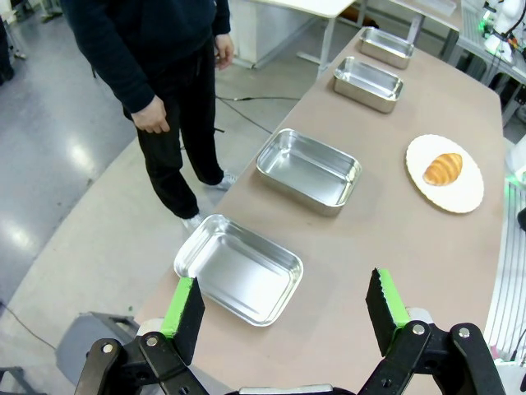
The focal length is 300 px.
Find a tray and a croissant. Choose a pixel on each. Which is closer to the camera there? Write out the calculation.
Tray: pixel (247, 273), depth ≈ 50.0 cm
Croissant: pixel (445, 169), depth ≈ 58.1 cm
Depths: 50.0 < 58.1
Closer to the camera: tray
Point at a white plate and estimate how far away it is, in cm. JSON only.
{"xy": [461, 197], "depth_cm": 57.9}
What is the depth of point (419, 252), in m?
0.526
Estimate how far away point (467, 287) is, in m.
0.486
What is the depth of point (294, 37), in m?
2.470
